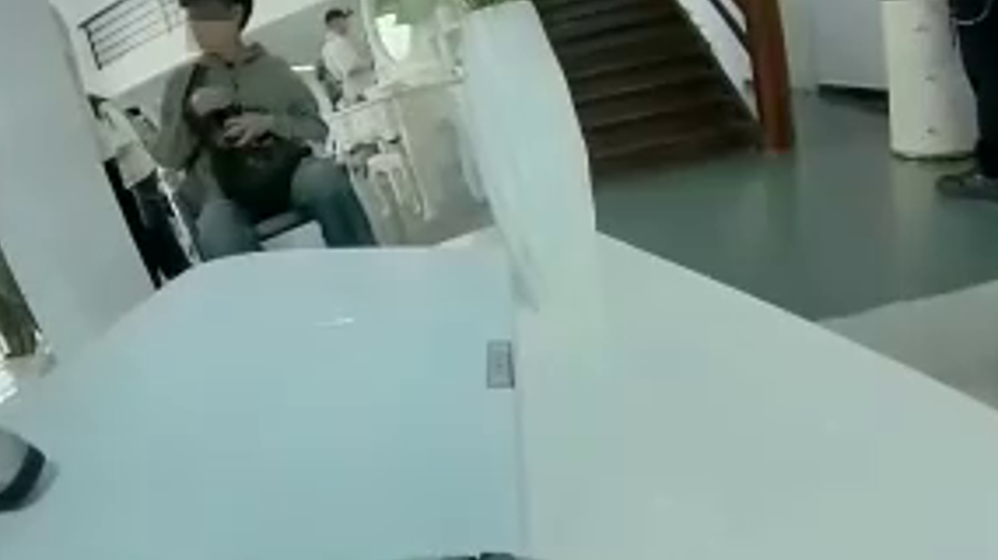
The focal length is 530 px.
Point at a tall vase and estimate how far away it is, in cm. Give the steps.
Location: (516, 180)
Endpoints: (472, 185), (586, 151)
Size in pixels = sqrt((586 - 472)**2 + (185 - 151)**2) = 119 px
Real size ~ 8.3 cm
Distance from the camera = focal length * real size / size in pixels = 530 * 8.3 / 119 = 37.0 cm
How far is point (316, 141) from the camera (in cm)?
164.1
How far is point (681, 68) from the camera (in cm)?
312.7
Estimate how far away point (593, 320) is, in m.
0.353
